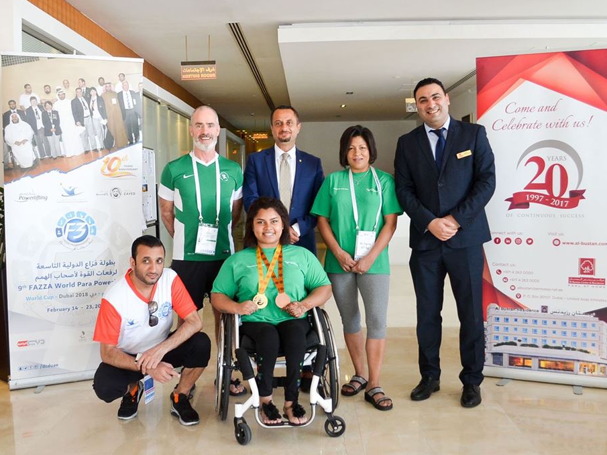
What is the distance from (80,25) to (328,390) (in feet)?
15.8

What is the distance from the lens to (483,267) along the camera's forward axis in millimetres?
3412

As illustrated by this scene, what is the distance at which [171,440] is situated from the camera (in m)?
2.76

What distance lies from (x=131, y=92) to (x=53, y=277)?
128 cm

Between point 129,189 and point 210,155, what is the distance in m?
0.75

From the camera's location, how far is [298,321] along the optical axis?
2.78 metres

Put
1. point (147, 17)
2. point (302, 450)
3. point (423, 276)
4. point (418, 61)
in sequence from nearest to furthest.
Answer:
point (302, 450), point (423, 276), point (147, 17), point (418, 61)

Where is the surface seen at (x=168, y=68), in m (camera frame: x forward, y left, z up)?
(9.22, 2.19, 2.57)

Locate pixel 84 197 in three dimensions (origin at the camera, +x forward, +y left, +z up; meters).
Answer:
(3.60, 1.39, 0.19)

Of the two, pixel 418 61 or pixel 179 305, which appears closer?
pixel 179 305

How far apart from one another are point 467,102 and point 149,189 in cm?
685

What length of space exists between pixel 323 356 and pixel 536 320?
159 cm

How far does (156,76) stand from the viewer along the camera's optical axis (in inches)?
362

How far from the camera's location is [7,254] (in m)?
3.44

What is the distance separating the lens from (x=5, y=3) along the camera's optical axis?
4100 millimetres

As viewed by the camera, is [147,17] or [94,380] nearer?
[94,380]

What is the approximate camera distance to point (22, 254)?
3.47 metres

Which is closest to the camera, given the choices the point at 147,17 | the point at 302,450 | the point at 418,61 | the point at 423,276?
the point at 302,450

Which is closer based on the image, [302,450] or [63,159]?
[302,450]

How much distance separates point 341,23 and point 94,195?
4.22 metres

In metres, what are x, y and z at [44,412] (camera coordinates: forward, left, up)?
(3.15, 1.43, -1.02)

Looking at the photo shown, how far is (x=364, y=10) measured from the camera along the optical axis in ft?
20.6

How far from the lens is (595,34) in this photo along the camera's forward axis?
691 centimetres
